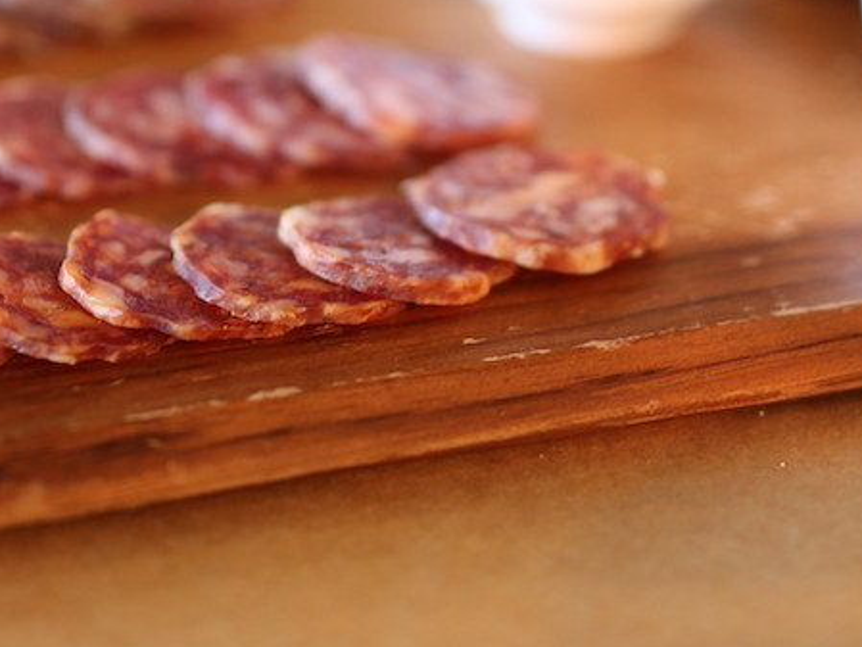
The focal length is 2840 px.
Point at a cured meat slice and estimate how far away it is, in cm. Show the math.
Pixel: (542, 208)
Endpoints: (407, 194), (665, 217)
Apparent size = sqrt((665 - 407)**2 + (217 - 194)**2) = 259 px
Physical size ~ 4.4 cm
Depth = focal length * physical size / apparent size = 2840 * 4.4 / 259 = 48.2 cm
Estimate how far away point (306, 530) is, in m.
0.434
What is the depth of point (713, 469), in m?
0.447
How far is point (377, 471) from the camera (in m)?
0.446
